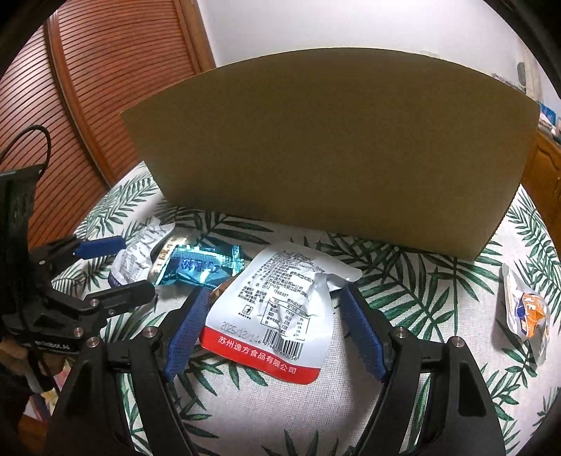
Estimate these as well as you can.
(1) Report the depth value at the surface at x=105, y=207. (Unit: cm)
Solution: 28.2 cm.
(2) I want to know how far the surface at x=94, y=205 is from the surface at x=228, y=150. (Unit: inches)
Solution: 30.8 in.
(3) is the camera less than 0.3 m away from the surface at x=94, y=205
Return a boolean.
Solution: False
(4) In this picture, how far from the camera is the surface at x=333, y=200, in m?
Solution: 0.131 m.
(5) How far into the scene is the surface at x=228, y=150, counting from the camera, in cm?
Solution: 13.1 cm.
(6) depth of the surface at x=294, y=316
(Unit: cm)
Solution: 10.0 cm.
